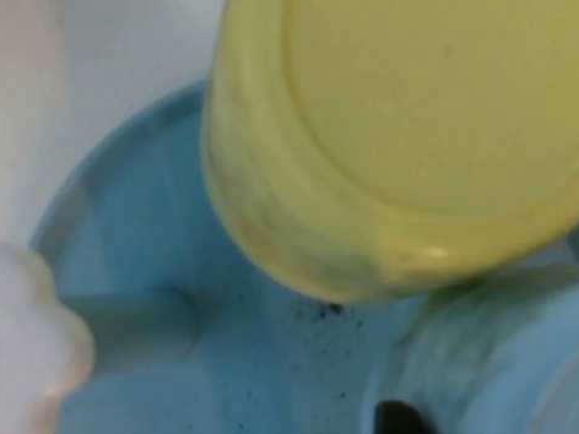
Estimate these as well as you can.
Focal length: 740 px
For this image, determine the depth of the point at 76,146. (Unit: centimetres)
26.4 cm or so.
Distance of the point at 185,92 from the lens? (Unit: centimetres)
That's 25.8 cm.
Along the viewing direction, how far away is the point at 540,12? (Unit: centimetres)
Roughly 10.6 cm from the viewpoint.
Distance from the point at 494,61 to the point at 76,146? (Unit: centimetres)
Around 18.9 cm, point to point.
